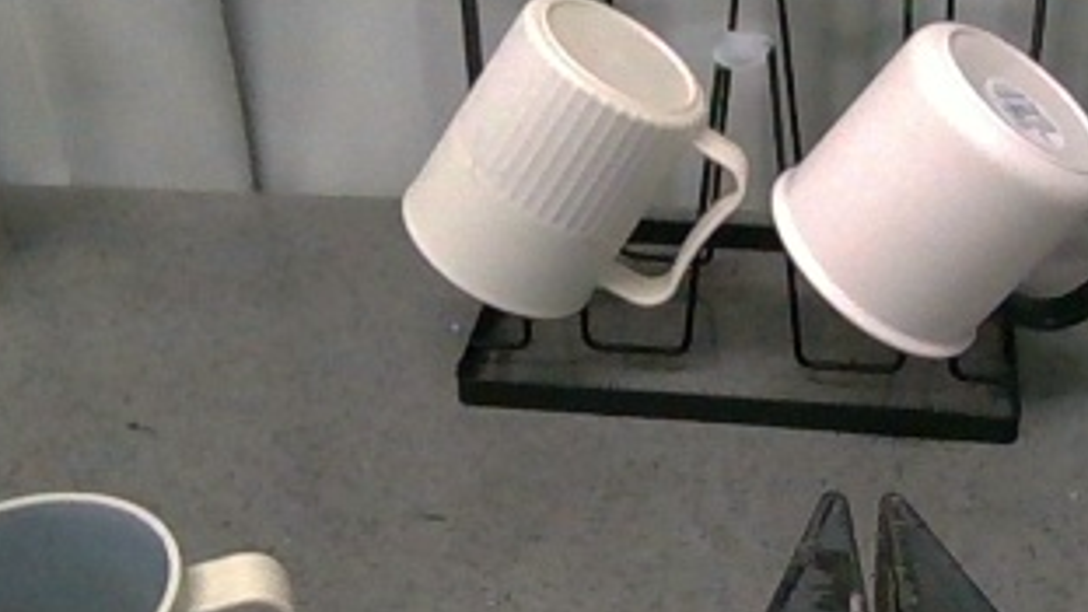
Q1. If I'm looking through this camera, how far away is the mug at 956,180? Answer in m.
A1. I'd estimate 0.458m.

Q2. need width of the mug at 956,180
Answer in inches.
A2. Somewhere near 4.4in.

